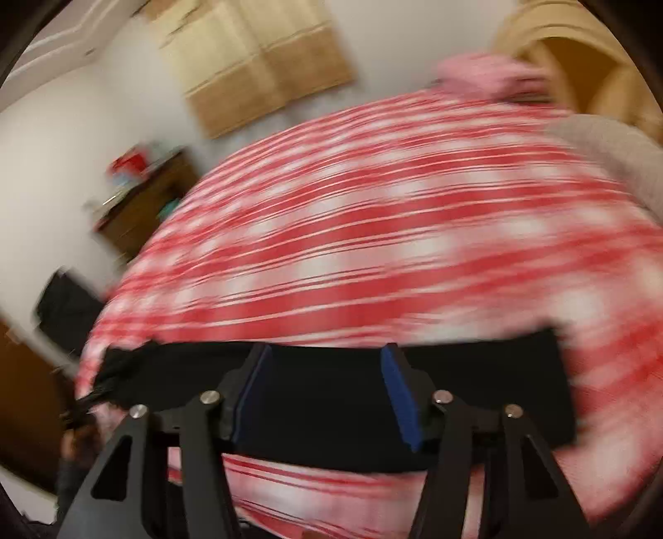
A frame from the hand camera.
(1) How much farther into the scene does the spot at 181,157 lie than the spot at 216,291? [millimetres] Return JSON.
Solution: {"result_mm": 1654}
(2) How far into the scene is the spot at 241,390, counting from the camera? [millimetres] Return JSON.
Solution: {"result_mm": 82}
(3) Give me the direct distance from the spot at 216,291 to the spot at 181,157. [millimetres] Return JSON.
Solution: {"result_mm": 2492}
